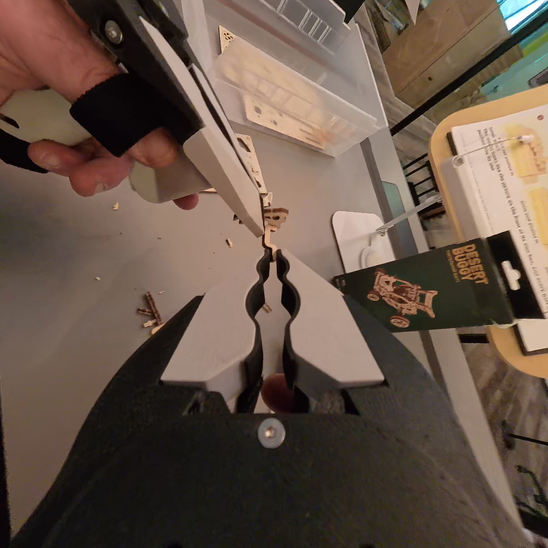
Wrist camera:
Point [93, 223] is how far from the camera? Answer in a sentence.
Point [93, 223] lies at roughly 20.7 centimeters from the camera.

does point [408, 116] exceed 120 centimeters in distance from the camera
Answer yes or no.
yes

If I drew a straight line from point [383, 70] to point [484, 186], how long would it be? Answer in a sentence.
Taking depth into account, point [383, 70] and point [484, 186] are 347.0 centimeters apart.

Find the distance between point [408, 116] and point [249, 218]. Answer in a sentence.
Between point [408, 116] and point [249, 218], the distance is 197.6 centimeters.

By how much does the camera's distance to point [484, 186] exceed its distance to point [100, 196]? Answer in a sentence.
The extra depth of point [484, 186] over point [100, 196] is 6.8 centimeters.

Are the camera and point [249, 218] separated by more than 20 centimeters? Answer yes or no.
no

